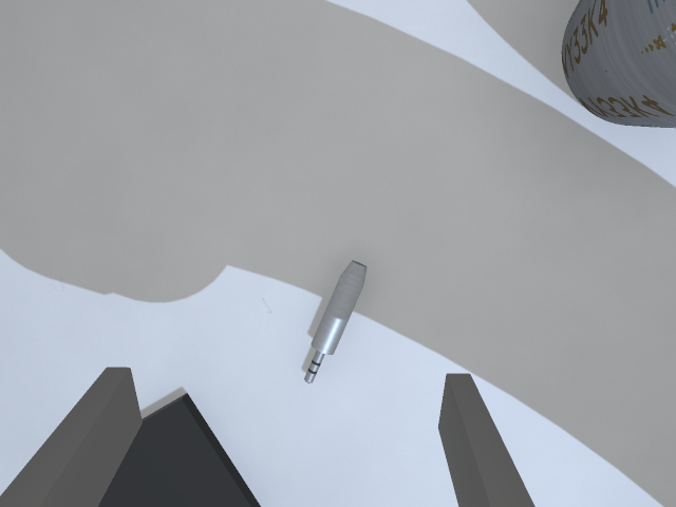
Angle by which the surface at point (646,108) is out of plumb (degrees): 10°
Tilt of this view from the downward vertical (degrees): 7°
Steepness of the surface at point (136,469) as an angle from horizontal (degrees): 0°
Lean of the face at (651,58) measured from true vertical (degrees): 9°
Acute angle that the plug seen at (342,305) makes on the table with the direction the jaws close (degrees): 68°
